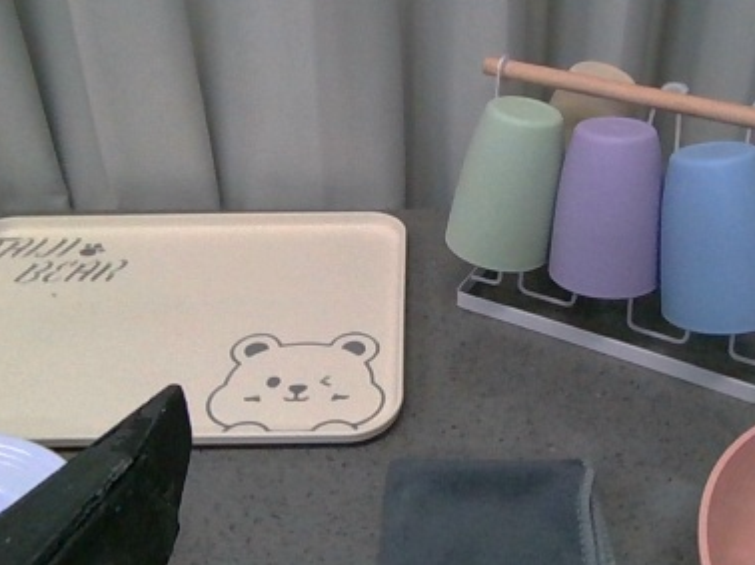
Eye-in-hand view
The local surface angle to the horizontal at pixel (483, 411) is 0 deg.
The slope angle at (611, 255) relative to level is 80 deg.
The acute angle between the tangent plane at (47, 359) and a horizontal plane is 1 deg.
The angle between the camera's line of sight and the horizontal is 34 deg.
